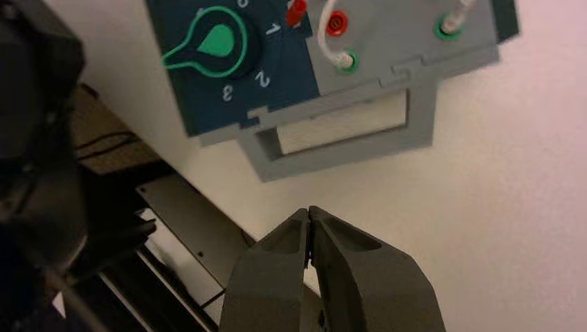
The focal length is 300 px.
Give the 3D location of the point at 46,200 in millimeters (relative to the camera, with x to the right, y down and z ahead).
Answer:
(-228, 34, 271)

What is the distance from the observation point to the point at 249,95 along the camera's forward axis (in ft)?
0.669

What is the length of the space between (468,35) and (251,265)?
16.4 cm

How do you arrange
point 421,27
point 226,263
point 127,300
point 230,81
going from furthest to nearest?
1. point 226,263
2. point 127,300
3. point 230,81
4. point 421,27

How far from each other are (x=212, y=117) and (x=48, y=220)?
198 millimetres

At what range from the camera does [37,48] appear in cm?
21.2

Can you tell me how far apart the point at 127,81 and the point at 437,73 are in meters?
0.330

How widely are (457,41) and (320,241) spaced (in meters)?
0.134

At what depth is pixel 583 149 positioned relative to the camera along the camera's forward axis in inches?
8.77

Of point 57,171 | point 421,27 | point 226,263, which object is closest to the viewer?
point 421,27

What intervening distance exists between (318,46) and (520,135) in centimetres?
18.1

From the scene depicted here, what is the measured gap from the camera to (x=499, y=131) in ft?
0.779

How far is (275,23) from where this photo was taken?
189 mm

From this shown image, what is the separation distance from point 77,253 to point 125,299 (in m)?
0.087

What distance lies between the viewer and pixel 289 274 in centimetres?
7.5

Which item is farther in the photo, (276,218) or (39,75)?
(276,218)

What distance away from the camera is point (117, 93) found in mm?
350

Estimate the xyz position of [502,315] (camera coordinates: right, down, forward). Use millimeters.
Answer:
(190, 137, 263)

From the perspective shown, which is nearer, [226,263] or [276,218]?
[276,218]

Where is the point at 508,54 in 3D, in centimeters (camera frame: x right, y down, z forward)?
(16.7, -8.5, 22.6)

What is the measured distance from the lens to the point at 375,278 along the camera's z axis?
7.4cm

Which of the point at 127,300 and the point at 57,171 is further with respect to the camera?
the point at 127,300

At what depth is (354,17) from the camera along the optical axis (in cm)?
17.3
